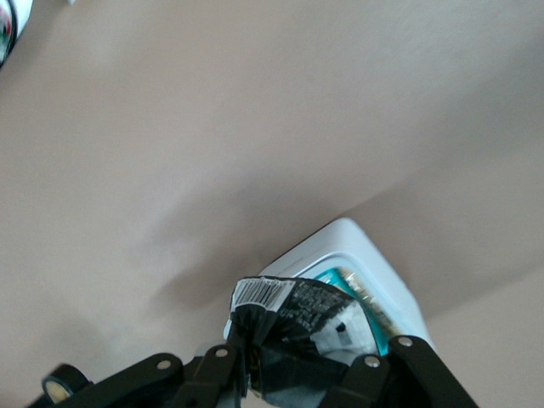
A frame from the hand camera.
<question>Judging by depth only, is the black packet near (297, 332) nearer to the viewer than pixel (456, 348)? Yes or no?</question>
<answer>Yes</answer>
<question>the depth at pixel (340, 390), in centimeters? Answer in a sentence.</question>
<answer>In camera coordinates, pixel (340, 390) has a depth of 10 centimeters.</answer>
<question>Please compare pixel (430, 325) and pixel (248, 382) and say which is nearer to the camera. Answer in a sentence.</question>
<answer>For pixel (430, 325) versus pixel (248, 382), closer to the camera is pixel (248, 382).</answer>
<question>I'm trying to tell which is farther from the camera, pixel (202, 381) or pixel (443, 310). Answer in a sentence.</question>
<answer>Of pixel (202, 381) and pixel (443, 310), the camera is farther from pixel (443, 310).</answer>
<question>Give me the depth of pixel (462, 257). Report lengths in centimeters. Answer in a sentence.</question>
<answer>Seen from the camera, pixel (462, 257) lies at a depth of 36 centimeters.</answer>
